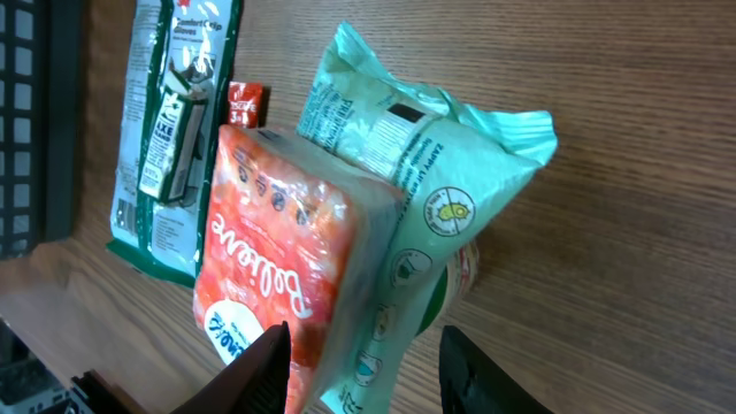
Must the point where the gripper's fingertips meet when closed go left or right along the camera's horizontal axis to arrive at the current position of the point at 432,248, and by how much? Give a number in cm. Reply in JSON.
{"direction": "right", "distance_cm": 1.8}

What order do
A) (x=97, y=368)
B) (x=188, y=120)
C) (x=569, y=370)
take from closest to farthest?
(x=569, y=370)
(x=188, y=120)
(x=97, y=368)

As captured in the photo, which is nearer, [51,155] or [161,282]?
[161,282]

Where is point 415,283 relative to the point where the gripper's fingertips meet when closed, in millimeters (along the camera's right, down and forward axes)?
(14, -14, 8)

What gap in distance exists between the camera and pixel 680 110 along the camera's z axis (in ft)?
0.52

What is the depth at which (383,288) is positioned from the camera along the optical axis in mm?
103

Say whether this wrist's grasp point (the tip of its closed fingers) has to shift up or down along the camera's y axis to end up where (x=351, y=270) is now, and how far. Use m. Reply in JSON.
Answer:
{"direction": "up", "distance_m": 0.019}

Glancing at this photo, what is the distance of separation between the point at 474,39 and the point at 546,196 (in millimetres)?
92

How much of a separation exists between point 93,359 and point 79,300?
7.6 cm

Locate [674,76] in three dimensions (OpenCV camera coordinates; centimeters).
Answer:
(13.3, -5.6, 15.9)

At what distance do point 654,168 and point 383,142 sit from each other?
0.14 meters

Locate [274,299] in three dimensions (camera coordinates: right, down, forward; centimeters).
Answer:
(-2.5, 2.6, 10.2)

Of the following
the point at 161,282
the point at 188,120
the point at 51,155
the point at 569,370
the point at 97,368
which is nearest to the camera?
the point at 569,370

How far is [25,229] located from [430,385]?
47.7 centimetres

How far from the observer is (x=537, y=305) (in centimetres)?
19.3

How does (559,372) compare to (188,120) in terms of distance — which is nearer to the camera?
(559,372)

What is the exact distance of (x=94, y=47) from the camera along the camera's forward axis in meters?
0.41

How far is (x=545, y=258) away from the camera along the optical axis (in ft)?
0.62

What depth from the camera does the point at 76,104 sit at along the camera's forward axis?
1.432 ft

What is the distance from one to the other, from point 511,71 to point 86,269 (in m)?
0.52

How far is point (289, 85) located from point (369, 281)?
208mm

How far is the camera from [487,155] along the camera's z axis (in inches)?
3.68

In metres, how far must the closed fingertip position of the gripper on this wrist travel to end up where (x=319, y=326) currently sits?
0.01

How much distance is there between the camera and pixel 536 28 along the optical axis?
18.5cm

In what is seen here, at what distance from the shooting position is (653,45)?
16.1 centimetres

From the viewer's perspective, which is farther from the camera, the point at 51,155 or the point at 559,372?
the point at 51,155

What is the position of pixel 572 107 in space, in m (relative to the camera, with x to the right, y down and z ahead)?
(0.101, -0.048, 0.179)
